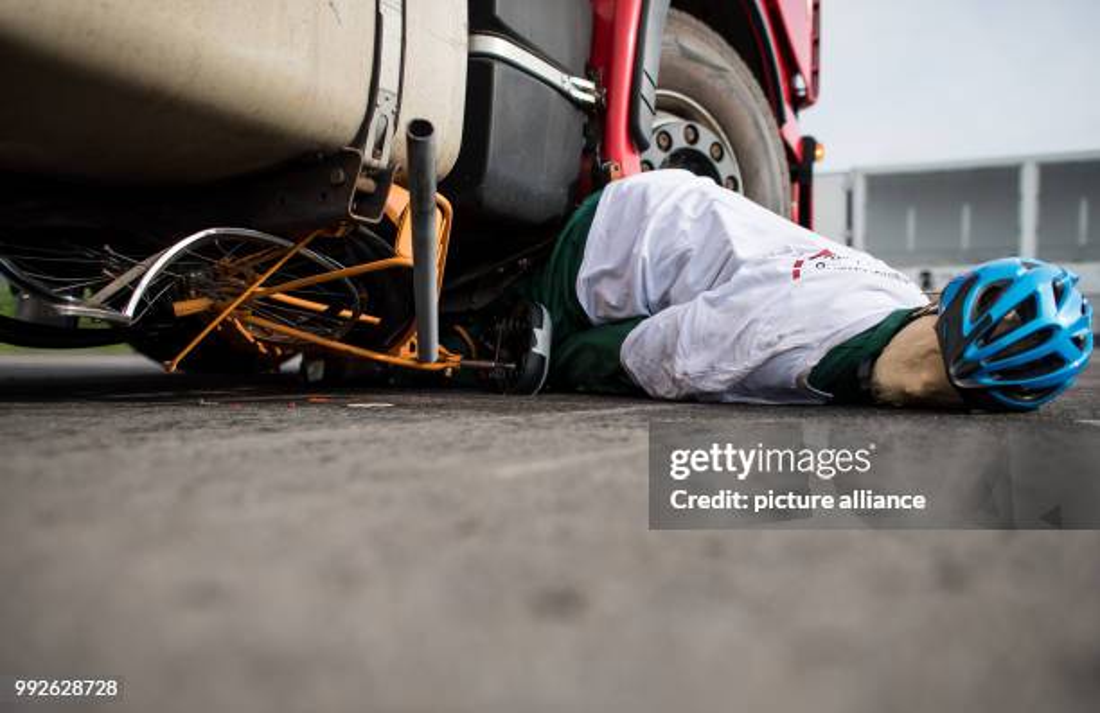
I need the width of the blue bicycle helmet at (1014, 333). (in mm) 248 millimeters, roughly.
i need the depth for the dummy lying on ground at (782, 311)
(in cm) The depth is 163 centimeters.
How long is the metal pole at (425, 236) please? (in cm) Best guess, 40 centimeters.
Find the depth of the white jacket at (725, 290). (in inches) Around 68 inches.
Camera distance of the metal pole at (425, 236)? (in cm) The depth is 148 centimeters.
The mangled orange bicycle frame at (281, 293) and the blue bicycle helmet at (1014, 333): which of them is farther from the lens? The mangled orange bicycle frame is the farther one.
